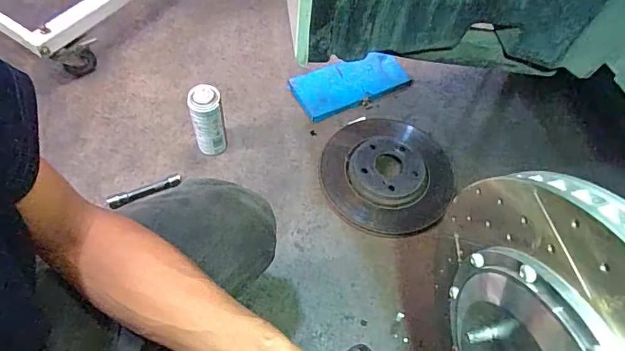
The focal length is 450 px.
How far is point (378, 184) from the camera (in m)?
0.952
